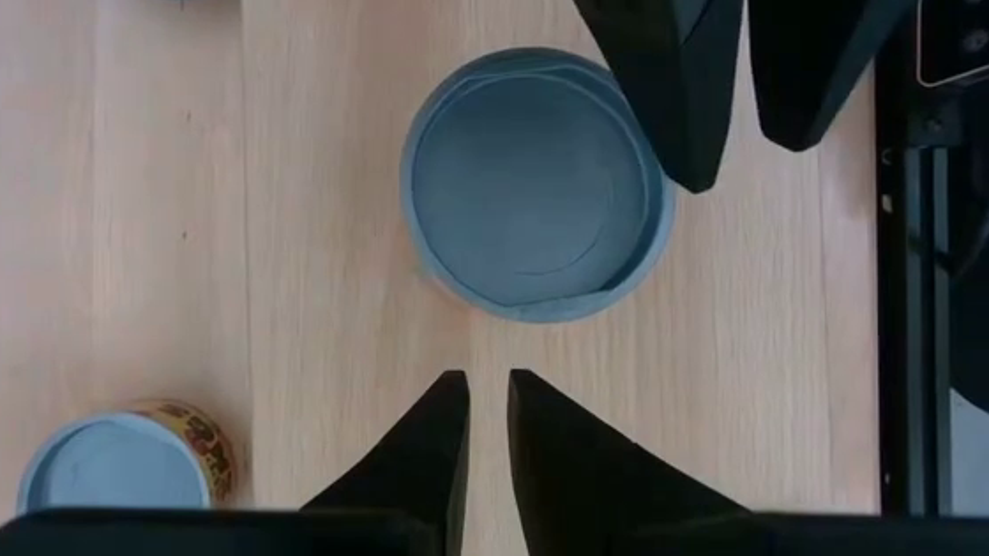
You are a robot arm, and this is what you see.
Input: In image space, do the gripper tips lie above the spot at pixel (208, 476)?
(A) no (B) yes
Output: (B) yes
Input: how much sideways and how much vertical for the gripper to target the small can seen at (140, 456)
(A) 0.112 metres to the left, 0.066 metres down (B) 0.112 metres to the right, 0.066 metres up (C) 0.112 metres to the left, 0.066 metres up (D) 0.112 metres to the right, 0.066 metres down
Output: (A) 0.112 metres to the left, 0.066 metres down
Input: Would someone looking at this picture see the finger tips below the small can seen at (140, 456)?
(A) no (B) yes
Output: (A) no
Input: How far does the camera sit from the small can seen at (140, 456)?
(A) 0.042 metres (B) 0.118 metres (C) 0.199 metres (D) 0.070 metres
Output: (C) 0.199 metres
